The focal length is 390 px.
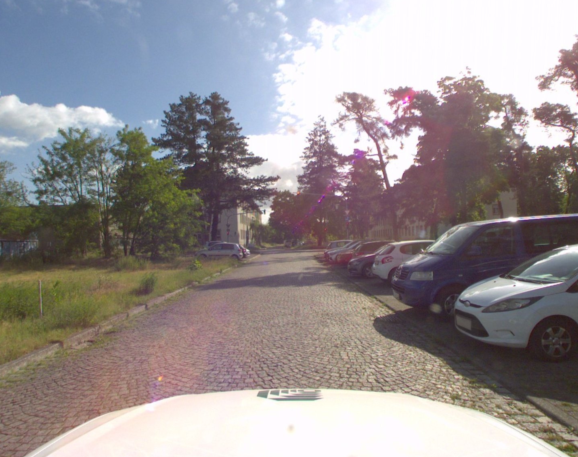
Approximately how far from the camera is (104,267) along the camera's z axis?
2299 centimetres

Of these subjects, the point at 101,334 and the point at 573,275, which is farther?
the point at 101,334

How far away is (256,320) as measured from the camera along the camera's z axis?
7.51 metres

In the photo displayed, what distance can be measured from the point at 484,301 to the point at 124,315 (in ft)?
23.4

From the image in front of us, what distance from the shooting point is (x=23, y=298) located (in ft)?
24.8

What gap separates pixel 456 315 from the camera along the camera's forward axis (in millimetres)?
5778

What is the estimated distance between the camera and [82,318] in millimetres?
7316

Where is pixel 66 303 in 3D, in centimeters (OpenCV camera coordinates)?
(-468, 156, 810)

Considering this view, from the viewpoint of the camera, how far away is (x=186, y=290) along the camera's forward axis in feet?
44.2

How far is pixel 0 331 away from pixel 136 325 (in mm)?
2249

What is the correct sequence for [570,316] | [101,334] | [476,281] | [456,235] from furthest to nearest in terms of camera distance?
[456,235]
[101,334]
[476,281]
[570,316]

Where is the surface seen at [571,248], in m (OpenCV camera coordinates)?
(4.30, 0.30, 6.03)

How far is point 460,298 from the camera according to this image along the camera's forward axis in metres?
6.04

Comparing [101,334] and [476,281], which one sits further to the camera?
[101,334]

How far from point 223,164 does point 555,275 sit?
43416 millimetres

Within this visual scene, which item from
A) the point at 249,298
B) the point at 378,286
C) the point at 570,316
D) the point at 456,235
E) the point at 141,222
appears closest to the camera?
the point at 570,316

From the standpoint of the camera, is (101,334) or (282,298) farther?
(282,298)

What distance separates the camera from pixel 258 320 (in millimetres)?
7452

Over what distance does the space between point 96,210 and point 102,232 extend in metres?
1.72

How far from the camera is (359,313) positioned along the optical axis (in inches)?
330

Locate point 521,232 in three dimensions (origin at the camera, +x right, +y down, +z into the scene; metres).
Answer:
(4.60, 0.08, 7.83)

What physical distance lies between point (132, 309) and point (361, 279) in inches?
358

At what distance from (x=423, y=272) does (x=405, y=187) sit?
25.2m
